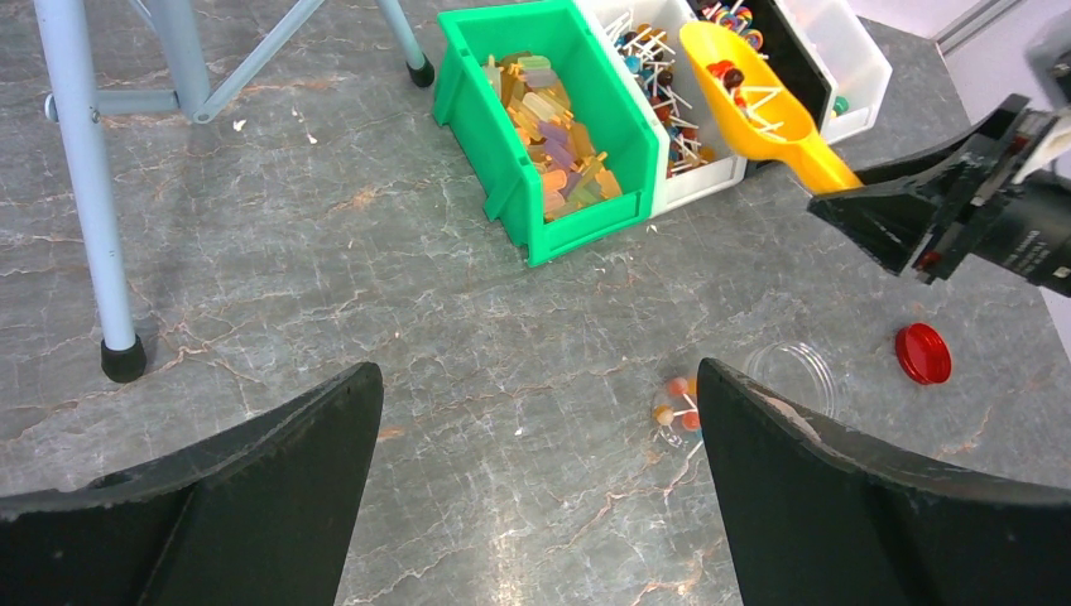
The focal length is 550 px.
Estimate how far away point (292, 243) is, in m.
0.364
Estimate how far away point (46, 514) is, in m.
0.048
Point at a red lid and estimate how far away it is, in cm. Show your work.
Position in the image: (923, 354)
Edge pixels: (913, 325), (933, 383)
Size in the image = sqrt((933 - 913)^2 + (383 - 325)^2) = 61 px
True size: about 6.0 cm
Depth = focal length * true size / size in the image = 550 * 6.0 / 61 = 54.1 cm
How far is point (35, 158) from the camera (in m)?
0.324
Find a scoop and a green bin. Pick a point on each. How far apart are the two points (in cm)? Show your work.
Scoop: at (711, 43), depth: about 39.6 cm
Green bin: at (541, 28), depth: about 42.7 cm
Difference in the image plane: about 12.7 cm
Depth difference = 42.7 - 39.6 = 3.1 cm
Straight-line distance = sqrt(difference in the image plane^2 + depth difference^2) = sqrt(12.7^2 + 3.1^2) = 13.1 cm
